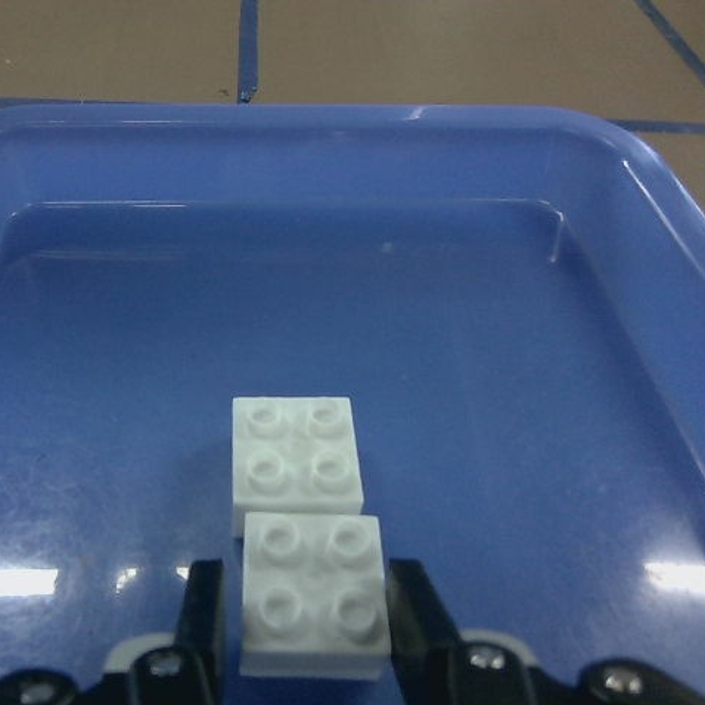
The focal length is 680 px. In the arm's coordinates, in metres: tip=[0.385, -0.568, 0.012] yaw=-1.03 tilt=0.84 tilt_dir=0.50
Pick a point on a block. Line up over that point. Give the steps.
Block: at (313, 567)
Going straight down, the gripper lands at: (307, 605)
Gap right in the picture: about 0.000 m
Gap up in the picture: about 0.004 m
Picture right, in the arm's axes = (cos(yaw), sin(yaw)) = (cos(-1.03), sin(-1.03)) = (0.515, -0.857)
Picture up, in the arm's axes = (-sin(yaw), cos(yaw)) = (0.857, 0.515)
Move = gap right * picture right + gap up * picture up = 0.000 * (0.515, -0.857) + 0.004 * (0.857, 0.515) = (0.003, 0.002) m
Goal = tip + move = (0.385, -0.568) + (0.003, 0.002) = (0.388, -0.566) m
Length of the move = sqrt(0.003^2 + 0.002^2) = 0.004 m
Lined up to begin with (within 0.02 m)? 0.004 < 0.02, so yes
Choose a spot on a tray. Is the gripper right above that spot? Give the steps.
Tray: at (90, 273)
Going straight down, the gripper lands at: (307, 605)
Gap right in the picture: about -0.070 m
Gap up in the picture: about 0.122 m
Picture right, in the arm's axes = (cos(yaw), sin(yaw)) = (cos(-1.03), sin(-1.03)) = (0.515, -0.857)
Picture up, in the arm's axes = (-sin(yaw), cos(yaw)) = (0.857, 0.515)
Move = gap right * picture right + gap up * picture up = -0.070 * (0.515, -0.857) + 0.122 * (0.857, 0.515) = (0.069, 0.123) m
Goal = tip + move = (0.385, -0.568) + (0.069, 0.123) = (0.454, -0.445) m
Length of the move = sqrt(0.069^2 + 0.123^2) = 0.141 m
Lined up (within 0.02 m)? 0.141 >= 0.02, so no
